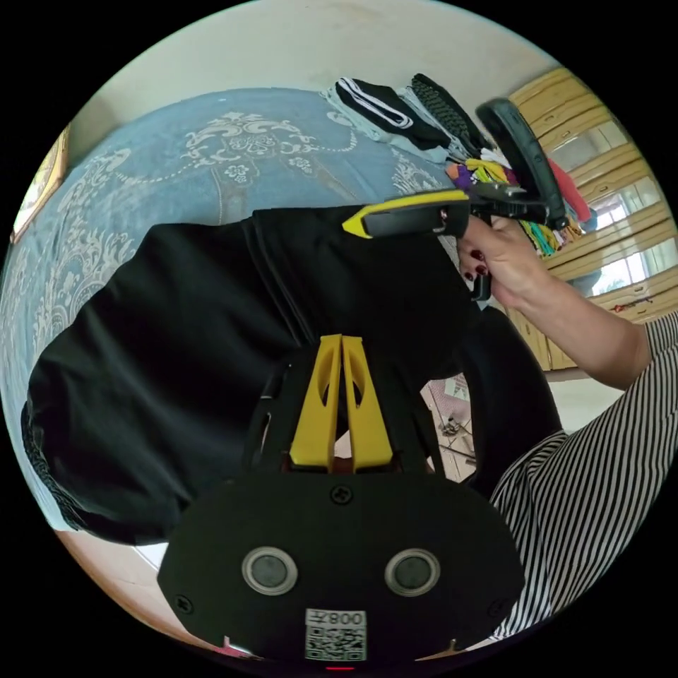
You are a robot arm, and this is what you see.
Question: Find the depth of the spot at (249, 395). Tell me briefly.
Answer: Its depth is about 23.9 centimeters.

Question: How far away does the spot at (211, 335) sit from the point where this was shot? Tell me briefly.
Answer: 23.0 centimeters.

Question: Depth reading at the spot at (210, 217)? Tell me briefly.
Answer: 26.6 centimeters.

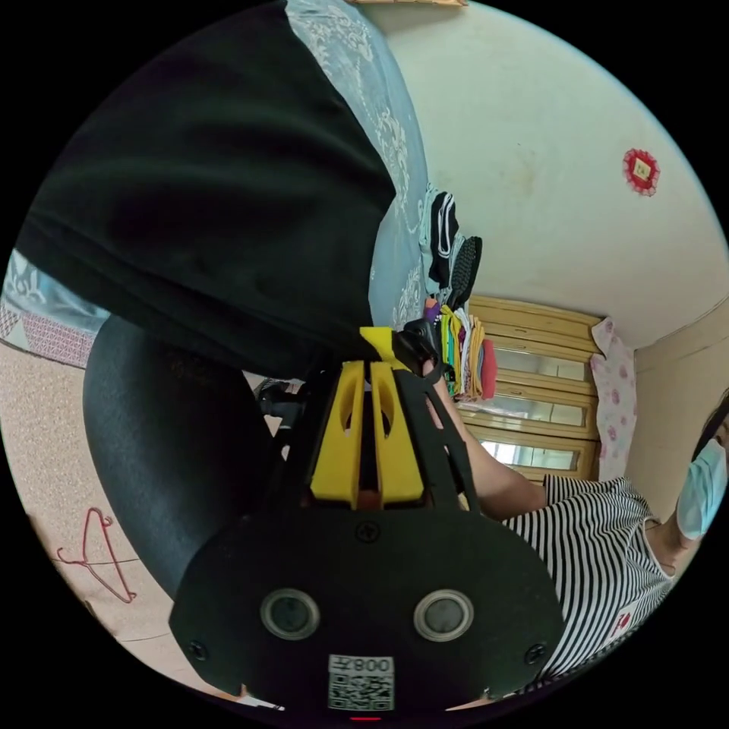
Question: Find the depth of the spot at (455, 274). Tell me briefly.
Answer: Its depth is about 131.6 centimeters.

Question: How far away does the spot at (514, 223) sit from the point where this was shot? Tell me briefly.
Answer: 112.9 centimeters.

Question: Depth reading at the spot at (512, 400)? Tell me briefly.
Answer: 202.3 centimeters.

